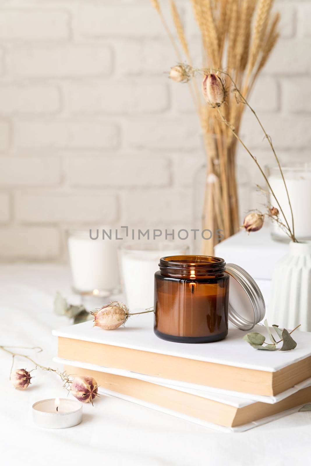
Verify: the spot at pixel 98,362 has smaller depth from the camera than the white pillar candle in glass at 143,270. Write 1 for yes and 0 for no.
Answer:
1
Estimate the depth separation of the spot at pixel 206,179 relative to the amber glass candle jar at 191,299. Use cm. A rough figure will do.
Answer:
~38 cm
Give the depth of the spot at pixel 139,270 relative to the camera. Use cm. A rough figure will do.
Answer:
~89 cm
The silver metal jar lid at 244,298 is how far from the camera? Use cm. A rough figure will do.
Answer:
~68 cm
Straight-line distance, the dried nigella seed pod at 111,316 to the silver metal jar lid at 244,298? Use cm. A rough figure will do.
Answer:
~11 cm
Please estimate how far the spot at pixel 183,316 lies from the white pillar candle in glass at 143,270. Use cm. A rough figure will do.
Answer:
~25 cm
